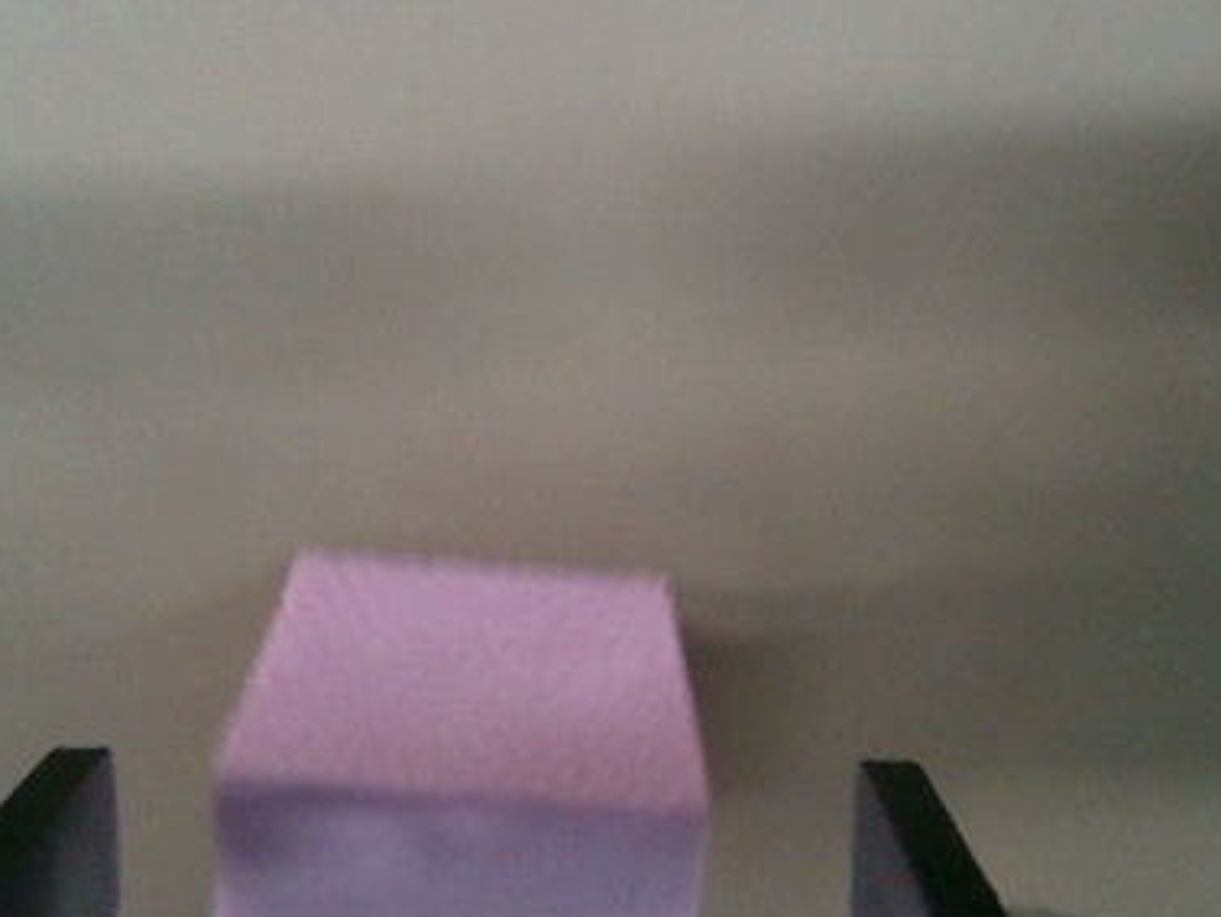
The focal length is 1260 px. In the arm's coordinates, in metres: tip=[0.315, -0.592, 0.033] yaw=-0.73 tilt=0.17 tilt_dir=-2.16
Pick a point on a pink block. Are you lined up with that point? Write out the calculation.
Pink block: at (464, 801)
Going straight down, the gripper lands at: (488, 822)
Offset right in the picture ~ -0.002 m
Offset up in the picture ~ 0.016 m
Picture right, in the arm's axes = (cos(yaw), sin(yaw)) = (cos(-0.73), sin(-0.73)) = (0.745, -0.667)
Picture up, in the arm's axes = (-sin(yaw), cos(yaw)) = (0.667, 0.745)
Move = offset right * picture right + offset up * picture up = -0.002 * (0.745, -0.667) + 0.016 * (0.667, 0.745) = (0.009, 0.013) m
New position = tip + move = (0.315, -0.592) + (0.009, 0.013) = (0.324, -0.579) m
Length of the move = sqrt(0.009**2 + 0.013**2) = 0.016 m
Lined up (within 0.02 m)? 0.016 < 0.02, so yes
